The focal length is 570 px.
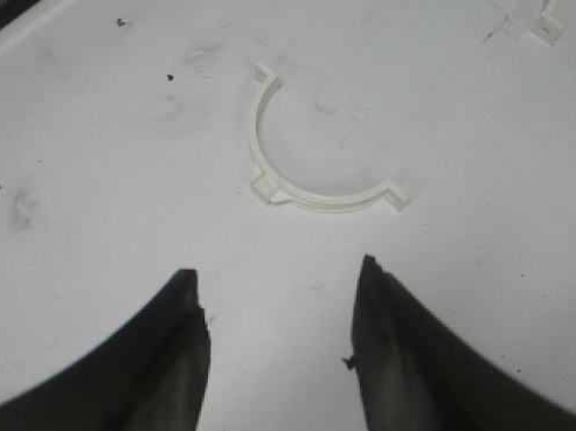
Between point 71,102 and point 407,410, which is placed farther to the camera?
point 71,102

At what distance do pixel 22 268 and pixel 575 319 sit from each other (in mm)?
367

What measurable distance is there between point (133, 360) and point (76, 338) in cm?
31.8

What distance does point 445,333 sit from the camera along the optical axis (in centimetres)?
9.4

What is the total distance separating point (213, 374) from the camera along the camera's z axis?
371 mm

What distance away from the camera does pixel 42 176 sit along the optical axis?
1.341 ft

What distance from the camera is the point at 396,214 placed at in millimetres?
405

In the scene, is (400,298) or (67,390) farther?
(400,298)

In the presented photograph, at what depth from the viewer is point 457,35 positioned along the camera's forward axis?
0.45 meters

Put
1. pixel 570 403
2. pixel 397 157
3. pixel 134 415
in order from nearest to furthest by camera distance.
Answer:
pixel 134 415
pixel 570 403
pixel 397 157

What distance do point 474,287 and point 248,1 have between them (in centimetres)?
28.0

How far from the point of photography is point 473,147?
421 millimetres

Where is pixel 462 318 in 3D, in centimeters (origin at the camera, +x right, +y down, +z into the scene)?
(11.4, 6.7, 38.3)

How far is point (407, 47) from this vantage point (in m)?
0.45

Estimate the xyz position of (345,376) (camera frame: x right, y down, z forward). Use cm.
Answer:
(3.6, 10.2, 37.1)

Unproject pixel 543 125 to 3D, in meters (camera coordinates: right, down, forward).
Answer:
(0.191, -0.067, 0.428)

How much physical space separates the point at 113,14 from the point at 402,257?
0.962 feet

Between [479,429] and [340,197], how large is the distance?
325 mm

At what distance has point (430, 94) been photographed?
434mm

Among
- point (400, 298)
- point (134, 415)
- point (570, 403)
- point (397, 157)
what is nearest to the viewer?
point (134, 415)

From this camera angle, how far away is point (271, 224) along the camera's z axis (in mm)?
401

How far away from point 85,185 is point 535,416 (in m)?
0.38

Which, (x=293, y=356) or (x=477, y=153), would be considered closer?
(x=293, y=356)
